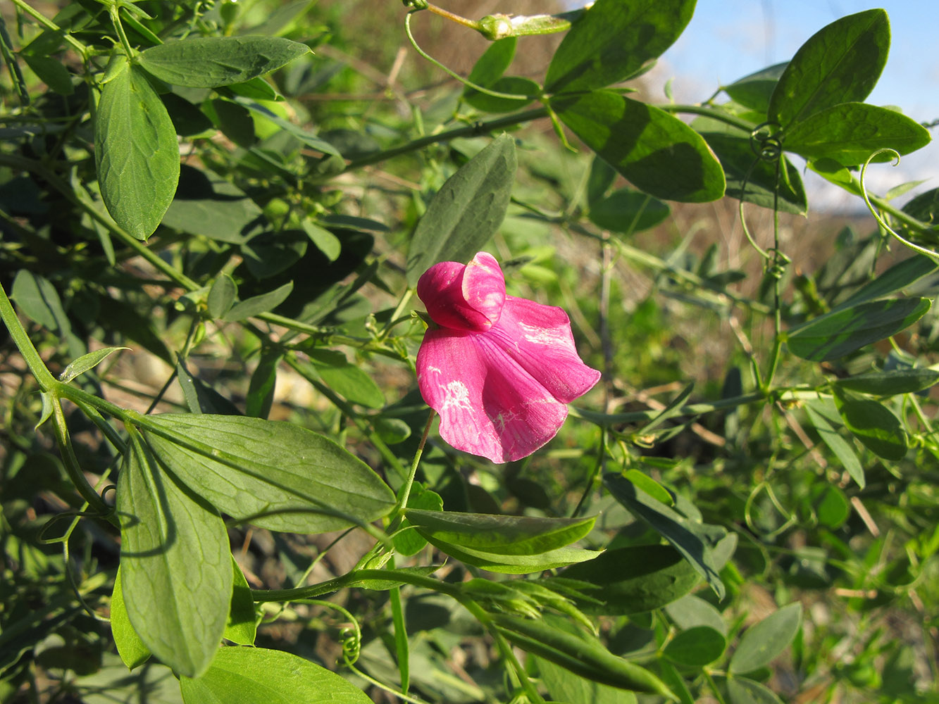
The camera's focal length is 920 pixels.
(1) Tell me if the pink flower at (496, 362) is wider than 8 mm. Write 1 for yes and 0 for no.
Solution: 1
(2) Can you tell whether the green leaf at (270, 472) is broader than 22 mm? Write 1 for yes and 0 for no.
Solution: 0
(3) Estimate the camera's range to the flower petal at (484, 396). Reply in plain English.
Solution: Depth: 102 mm.
(4) The green leaf at (270, 472), length end to end? Reply in plain English.
Solution: I'd guess 26 mm.
